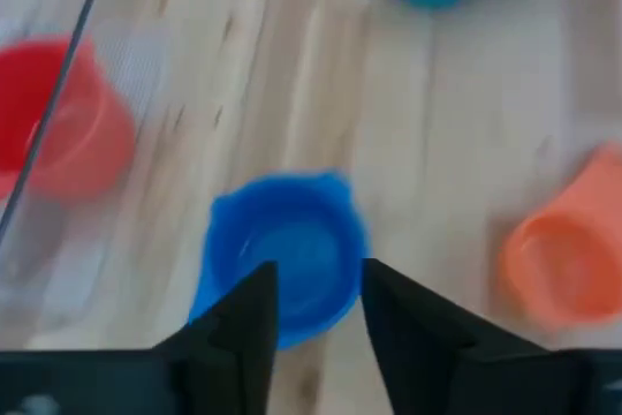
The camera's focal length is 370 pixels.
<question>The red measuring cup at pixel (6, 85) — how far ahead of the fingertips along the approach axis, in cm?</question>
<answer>12</answer>
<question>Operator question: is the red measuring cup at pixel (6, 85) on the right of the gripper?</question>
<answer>No</answer>
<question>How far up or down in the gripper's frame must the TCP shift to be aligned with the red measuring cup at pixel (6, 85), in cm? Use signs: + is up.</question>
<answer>5</answer>
